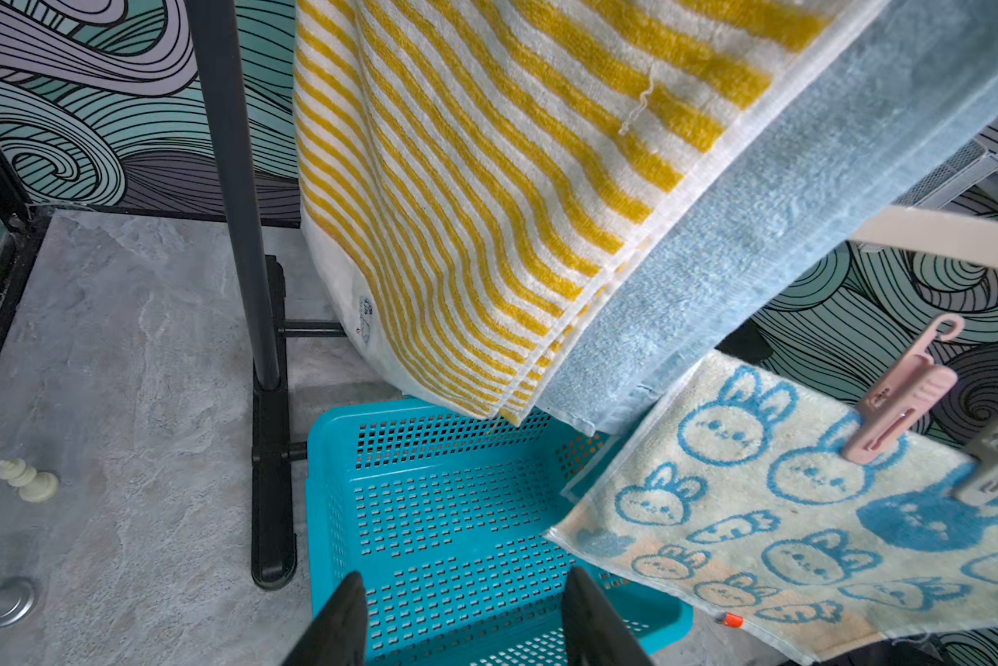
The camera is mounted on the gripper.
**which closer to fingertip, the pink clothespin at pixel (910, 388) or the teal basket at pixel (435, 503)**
the pink clothespin

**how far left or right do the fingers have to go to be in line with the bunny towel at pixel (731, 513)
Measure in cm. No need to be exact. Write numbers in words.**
eighteen centimetres right

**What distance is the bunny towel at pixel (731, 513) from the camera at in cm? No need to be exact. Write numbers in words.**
twenty-seven centimetres

